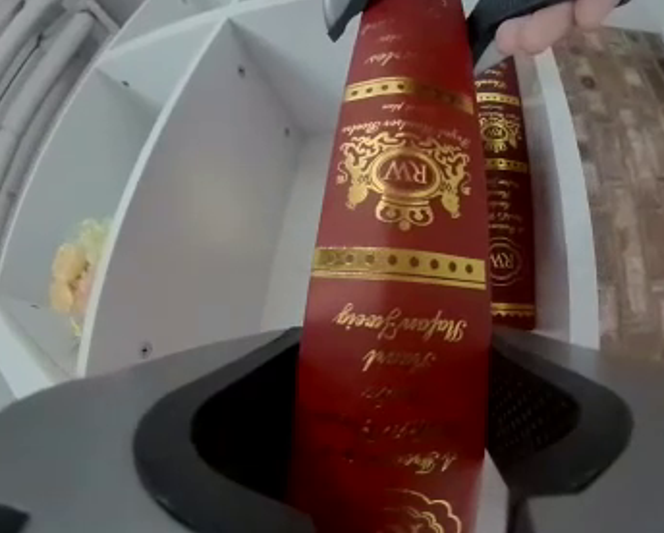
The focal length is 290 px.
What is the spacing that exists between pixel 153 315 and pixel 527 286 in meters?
0.299

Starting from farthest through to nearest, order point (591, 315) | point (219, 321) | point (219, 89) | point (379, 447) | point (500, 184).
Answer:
point (219, 321)
point (219, 89)
point (500, 184)
point (591, 315)
point (379, 447)

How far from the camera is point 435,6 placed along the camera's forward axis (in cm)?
9.0

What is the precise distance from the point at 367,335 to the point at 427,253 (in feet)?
0.101

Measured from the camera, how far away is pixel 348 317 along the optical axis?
0.305ft

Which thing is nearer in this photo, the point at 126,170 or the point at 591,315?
the point at 591,315

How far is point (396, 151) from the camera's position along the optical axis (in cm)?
9.1

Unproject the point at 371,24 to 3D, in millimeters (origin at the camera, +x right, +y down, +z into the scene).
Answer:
(14, -103, 97)

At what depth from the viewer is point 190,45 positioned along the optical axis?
0.985 ft

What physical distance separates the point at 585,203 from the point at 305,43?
1.052 ft

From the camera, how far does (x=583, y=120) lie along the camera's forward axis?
36.2 cm

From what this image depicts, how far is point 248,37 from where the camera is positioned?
0.276 m

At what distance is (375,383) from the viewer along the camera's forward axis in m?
0.088

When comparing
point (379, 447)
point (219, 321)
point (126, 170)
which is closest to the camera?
point (379, 447)

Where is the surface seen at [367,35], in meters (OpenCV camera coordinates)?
(0.012, -0.096, 0.097)

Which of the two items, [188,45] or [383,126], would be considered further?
[188,45]

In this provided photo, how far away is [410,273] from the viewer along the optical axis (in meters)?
0.089

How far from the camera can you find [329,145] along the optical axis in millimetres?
445

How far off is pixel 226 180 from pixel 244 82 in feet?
0.405

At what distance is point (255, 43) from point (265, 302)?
34.2 centimetres

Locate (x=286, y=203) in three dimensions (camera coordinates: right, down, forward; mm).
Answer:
(-72, -94, 448)

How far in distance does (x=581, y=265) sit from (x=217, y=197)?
0.329 meters

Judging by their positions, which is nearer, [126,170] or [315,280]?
[315,280]
